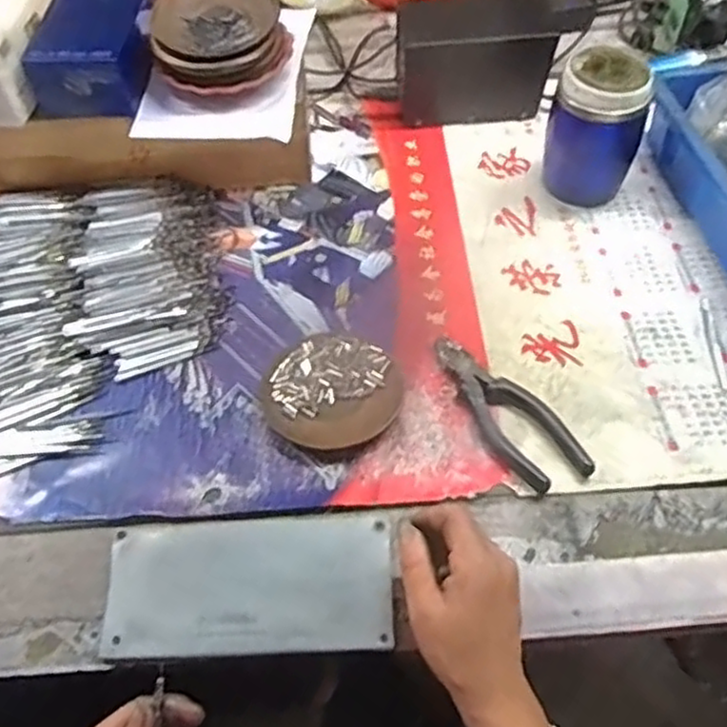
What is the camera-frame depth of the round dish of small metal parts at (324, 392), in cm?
60.8
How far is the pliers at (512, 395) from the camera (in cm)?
59.0
